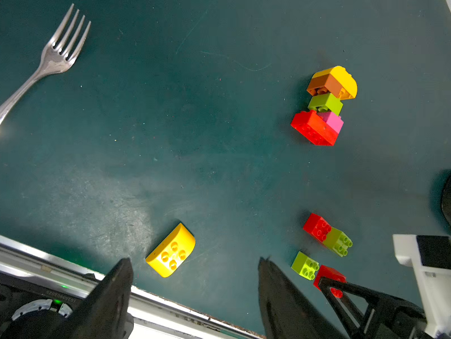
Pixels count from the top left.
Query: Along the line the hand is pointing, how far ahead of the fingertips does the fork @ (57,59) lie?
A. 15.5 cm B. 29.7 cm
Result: A
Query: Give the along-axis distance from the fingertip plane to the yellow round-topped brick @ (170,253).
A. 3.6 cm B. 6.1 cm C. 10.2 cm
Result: C
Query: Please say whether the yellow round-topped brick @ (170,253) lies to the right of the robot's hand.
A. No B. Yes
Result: A
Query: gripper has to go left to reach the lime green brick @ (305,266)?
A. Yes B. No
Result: B
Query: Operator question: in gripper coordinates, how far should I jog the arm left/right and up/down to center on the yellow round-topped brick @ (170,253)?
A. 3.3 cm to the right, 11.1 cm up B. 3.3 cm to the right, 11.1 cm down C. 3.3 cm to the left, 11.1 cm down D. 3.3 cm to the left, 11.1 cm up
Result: C
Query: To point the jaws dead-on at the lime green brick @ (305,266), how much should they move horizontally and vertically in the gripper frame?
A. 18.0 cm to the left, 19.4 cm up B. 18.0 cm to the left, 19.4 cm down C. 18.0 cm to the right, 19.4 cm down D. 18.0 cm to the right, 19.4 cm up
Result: C
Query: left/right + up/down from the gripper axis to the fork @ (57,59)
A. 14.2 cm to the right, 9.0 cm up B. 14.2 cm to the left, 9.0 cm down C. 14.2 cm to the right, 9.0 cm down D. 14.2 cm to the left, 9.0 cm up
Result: D
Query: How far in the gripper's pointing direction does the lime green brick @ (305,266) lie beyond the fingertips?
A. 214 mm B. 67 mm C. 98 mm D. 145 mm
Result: D
